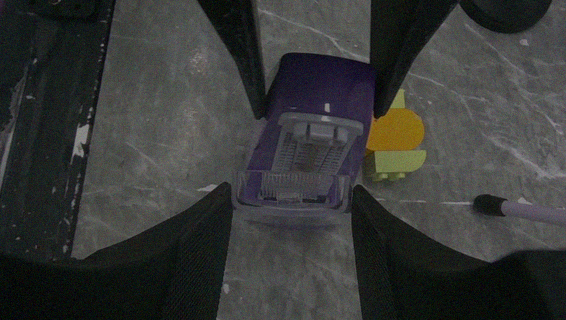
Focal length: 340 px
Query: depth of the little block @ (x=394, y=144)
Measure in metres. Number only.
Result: 0.298
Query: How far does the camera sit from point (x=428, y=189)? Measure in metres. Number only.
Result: 0.325
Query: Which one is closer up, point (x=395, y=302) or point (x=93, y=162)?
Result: point (x=395, y=302)
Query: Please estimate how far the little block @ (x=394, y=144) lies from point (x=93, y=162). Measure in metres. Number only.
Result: 0.271
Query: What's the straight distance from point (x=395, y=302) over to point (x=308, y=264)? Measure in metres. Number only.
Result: 0.244
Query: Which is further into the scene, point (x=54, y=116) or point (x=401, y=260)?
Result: point (x=54, y=116)
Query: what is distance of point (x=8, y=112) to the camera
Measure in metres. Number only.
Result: 0.321
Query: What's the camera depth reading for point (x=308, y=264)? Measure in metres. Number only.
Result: 0.311
